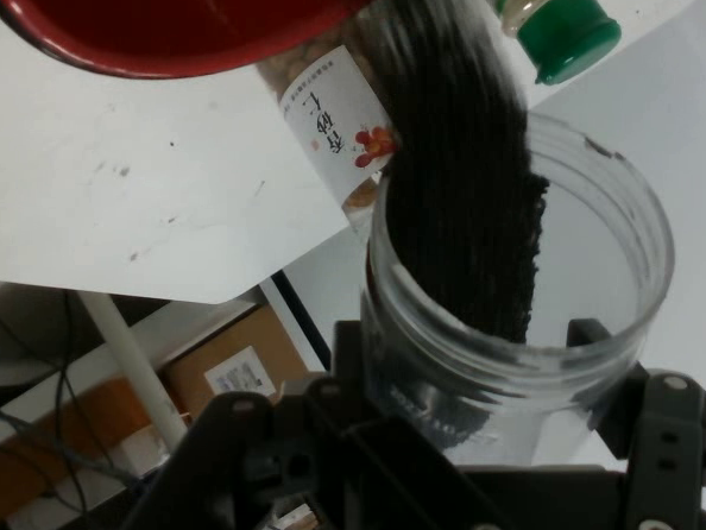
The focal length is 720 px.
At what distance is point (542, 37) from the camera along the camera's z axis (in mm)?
284

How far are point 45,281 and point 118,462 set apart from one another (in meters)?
0.766

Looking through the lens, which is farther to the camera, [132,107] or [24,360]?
[24,360]

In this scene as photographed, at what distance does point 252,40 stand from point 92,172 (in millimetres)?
173

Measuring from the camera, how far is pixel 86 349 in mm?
1253

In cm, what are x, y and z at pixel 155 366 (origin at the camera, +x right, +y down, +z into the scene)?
(-34.4, 17.7, 126.0)

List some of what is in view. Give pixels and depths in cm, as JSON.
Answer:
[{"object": "green-capped bottle", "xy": [571, 33], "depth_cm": 27.7}]

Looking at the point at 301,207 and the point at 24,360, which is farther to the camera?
the point at 24,360

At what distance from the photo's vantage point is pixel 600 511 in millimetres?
106

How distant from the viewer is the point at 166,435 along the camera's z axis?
3.450ft

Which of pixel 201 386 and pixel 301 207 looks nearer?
pixel 301 207

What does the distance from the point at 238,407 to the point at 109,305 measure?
1.063 meters

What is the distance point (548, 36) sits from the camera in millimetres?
282

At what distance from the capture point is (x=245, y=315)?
4.225ft

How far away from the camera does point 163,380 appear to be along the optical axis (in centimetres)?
131.1

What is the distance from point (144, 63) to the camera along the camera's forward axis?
206 mm

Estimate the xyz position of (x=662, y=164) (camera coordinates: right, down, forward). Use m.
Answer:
(0.352, -0.114, 0.819)

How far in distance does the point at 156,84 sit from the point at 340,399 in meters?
0.238
